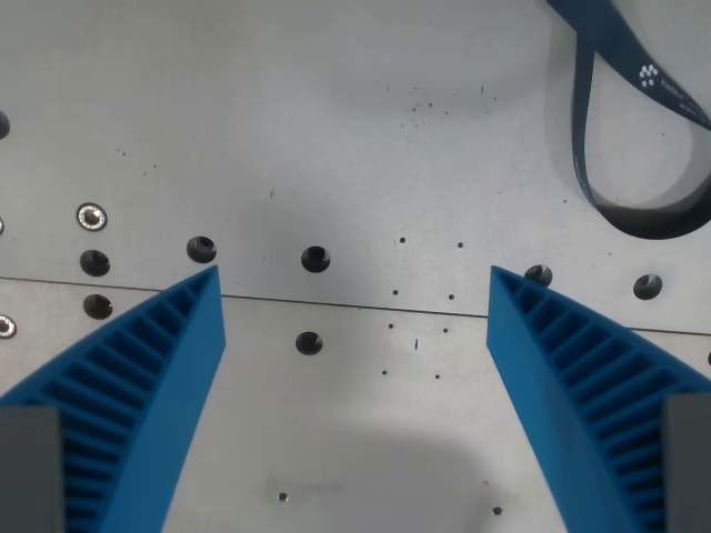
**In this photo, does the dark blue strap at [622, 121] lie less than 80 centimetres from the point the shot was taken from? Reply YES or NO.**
YES

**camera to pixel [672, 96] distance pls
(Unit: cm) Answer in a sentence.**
Pixel [672, 96] has a depth from the camera of 37.2 centimetres.

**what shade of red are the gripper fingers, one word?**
Blue

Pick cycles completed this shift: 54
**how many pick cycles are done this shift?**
54 pick cycles

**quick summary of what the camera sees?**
Two blue ribbed gripper fingers over a bare grey metal surface with holes and a seam, plus a dark lanyard-like strap at the top right.

